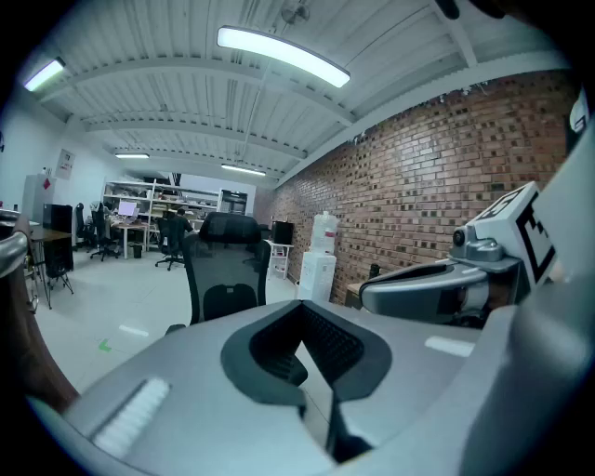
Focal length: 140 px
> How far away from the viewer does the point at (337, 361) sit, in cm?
6.5 centimetres.
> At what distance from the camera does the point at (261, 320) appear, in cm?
7.1 centimetres.
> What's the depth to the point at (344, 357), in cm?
6.2 centimetres.
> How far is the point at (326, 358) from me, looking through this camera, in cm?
7.3 centimetres.
